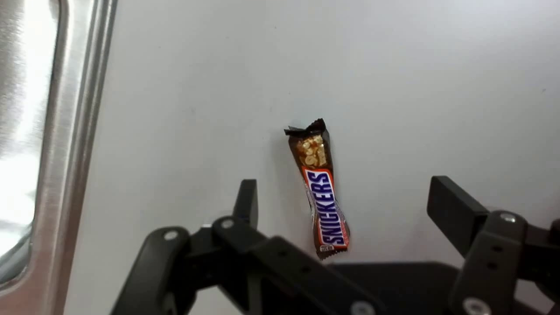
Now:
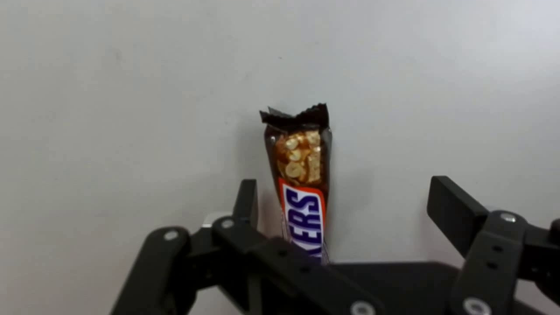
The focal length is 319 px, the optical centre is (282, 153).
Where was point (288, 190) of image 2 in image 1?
[308, 173]
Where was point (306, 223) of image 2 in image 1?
[322, 190]
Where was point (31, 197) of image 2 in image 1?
[152, 206]
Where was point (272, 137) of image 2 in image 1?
[293, 143]
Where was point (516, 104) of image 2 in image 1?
[443, 92]
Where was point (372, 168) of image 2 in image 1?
[358, 149]
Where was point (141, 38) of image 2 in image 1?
[205, 98]
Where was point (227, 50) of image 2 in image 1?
[256, 95]
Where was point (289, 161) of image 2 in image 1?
[306, 155]
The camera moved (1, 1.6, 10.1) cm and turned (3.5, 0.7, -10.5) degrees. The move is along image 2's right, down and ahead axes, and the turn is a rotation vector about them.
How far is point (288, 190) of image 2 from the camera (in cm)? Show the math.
Match in image 1: (308, 173)
Lens distortion: small
With the camera's turn undone = (308, 173) rotated by (-3.5, -0.7, 10.5) degrees = (298, 197)
Parallax in x = 298 - 288 = 10 px
Pixels from centre = 298 - 282 = 16 px
Depth = (focal length * move right - pixels from centre * move ahead) / parallax = (319 * 1 - 16 * 10.1) / 10 = (319 - 161.6) / 10 = 157.4 / 10 = 15.7 cm
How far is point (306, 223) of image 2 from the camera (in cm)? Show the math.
Match in image 1: (322, 190)
Lens distortion: small
With the camera's turn undone = (322, 190) rotated by (-3.5, -0.7, 10.5) degrees = (309, 216)
Parallax in y = 216 - 223 = -7 px, too small to triangulate
Estimated depth ~ 15.6 cm
